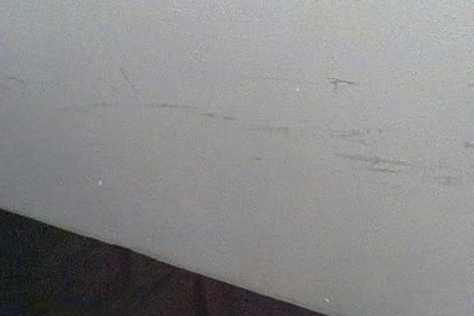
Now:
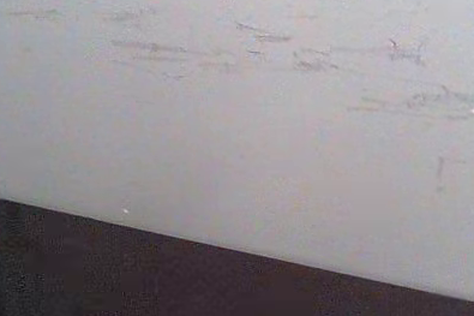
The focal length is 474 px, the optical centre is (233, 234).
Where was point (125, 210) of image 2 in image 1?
[327, 300]
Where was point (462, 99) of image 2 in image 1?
out of view
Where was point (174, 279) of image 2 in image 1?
out of view
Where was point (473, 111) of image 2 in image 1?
out of view
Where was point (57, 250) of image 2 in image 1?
out of view
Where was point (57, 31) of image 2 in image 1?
[286, 144]
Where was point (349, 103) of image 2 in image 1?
out of view
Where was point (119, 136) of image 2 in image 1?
[331, 234]
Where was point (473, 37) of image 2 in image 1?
out of view
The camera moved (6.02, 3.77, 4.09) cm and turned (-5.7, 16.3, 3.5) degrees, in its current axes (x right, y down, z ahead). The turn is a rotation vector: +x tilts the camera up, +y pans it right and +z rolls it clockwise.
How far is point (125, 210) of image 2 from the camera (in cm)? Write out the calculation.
Match in image 1: (327, 300)
Lens distortion: small
Without the rotation = (327, 300) rotated by (5.7, -16.3, -3.5) degrees = (193, 250)
Disparity in x = 193 − 125 = 68 px
Pixels from centre = 193 − 233 = -40 px
Depth = (focal length × move right − pixels from centre × move ahead) / disparity = (474 × 6.02 − (-40) × 4.09) / 68 = (2853.48 − (-163.6)) / 68 = 3017.08 / 68 = 44.4 cm
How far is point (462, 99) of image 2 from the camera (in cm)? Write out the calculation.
Match in image 1: out of view, so can't triangulate
Depth ≈ 32.9 cm
